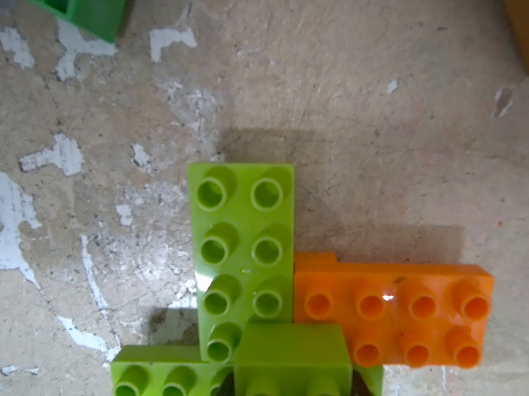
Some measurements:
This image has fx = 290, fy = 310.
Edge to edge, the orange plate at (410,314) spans 1.2 inches.
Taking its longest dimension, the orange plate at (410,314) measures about 2.5 inches.
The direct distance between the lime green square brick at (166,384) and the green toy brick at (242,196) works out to 2.6 inches.
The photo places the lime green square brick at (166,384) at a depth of 4.0 inches.
